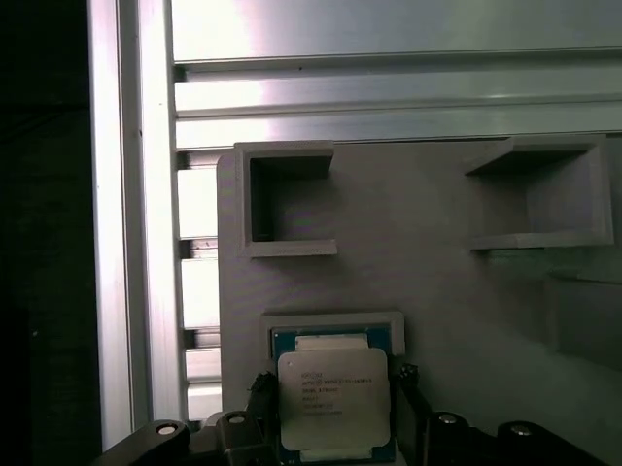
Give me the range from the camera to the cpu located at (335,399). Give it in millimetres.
~145 mm
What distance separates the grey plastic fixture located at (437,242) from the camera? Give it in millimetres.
~167 mm
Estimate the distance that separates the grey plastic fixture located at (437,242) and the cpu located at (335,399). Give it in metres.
~0.078 m
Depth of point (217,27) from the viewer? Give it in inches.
~6.9 in
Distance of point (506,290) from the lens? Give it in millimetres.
~167 mm
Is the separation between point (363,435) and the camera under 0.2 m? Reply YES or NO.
YES
